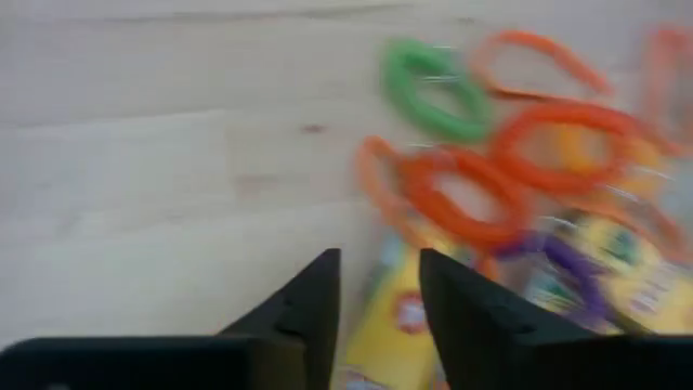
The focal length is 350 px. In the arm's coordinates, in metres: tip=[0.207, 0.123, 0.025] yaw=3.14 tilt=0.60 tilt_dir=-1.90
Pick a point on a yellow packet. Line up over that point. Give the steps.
Yellow packet: pixel (401, 325)
Going straight down, the gripper lands at: (354, 263)
Gap right in the image: about 0.015 m
Gap up in the image: about -0.024 m
Image right, in the arm's axes = (cos(yaw), sin(yaw)) = (cos(3.14), sin(3.14)) = (-1.000, 0.002)
Image up, in the arm's axes = (-sin(yaw), cos(yaw)) = (-0.002, -1.000)
Move = gap right * image right + gap up * image up = 0.015 * (-1.000, 0.002) + (-0.024) * (-0.002, -1.000) = (-0.015, 0.024) m
Target = tip + move = (0.207, 0.123) + (-0.015, 0.024) = (0.192, 0.147) m
Distance to move = sqrt((-0.015)^2 + 0.024^2) = 0.028 m
Lined up already (within 0.02 m)? 0.028 >= 0.02, so no
